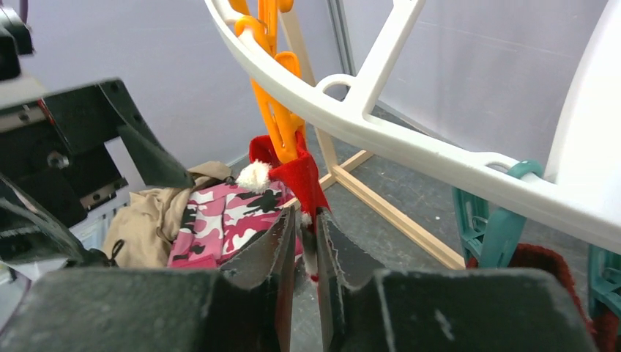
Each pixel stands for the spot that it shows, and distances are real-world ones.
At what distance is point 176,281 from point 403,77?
798 millimetres

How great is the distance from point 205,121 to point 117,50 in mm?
249

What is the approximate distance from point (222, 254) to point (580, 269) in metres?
0.571

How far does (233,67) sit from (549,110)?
0.667m

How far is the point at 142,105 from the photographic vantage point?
2.455 ft

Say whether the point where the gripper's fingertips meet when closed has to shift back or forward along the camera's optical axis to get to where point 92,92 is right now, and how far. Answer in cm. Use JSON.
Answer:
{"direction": "forward", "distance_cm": 11.5}

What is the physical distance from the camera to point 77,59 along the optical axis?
646mm

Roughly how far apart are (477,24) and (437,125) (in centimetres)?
24.9

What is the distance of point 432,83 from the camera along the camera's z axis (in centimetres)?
67.7

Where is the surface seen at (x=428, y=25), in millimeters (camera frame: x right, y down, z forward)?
(230, -291, 605)

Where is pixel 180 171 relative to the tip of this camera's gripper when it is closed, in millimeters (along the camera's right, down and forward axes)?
(-109, -21, 121)

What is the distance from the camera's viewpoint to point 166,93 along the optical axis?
29.92 inches

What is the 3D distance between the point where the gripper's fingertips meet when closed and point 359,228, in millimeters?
468

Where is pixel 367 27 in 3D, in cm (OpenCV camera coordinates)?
(14.5, -37.1, 78.3)

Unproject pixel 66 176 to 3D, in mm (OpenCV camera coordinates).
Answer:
(-201, -1, 259)

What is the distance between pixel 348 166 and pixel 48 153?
0.544 meters

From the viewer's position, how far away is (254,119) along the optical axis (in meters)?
0.904

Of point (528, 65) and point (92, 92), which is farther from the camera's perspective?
point (528, 65)

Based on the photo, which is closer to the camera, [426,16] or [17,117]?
[17,117]

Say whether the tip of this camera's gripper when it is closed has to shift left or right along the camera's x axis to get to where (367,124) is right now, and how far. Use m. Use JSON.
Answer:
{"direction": "right", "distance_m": 0.021}

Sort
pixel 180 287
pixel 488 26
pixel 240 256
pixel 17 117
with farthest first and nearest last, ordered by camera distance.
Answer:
pixel 488 26, pixel 17 117, pixel 240 256, pixel 180 287

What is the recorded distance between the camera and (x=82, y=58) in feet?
2.127

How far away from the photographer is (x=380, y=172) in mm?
685

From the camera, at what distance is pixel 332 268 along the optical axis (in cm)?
7.9

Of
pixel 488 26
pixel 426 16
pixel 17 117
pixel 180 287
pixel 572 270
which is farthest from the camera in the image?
pixel 426 16

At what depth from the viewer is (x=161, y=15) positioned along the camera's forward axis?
0.672 metres

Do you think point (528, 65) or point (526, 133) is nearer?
point (528, 65)
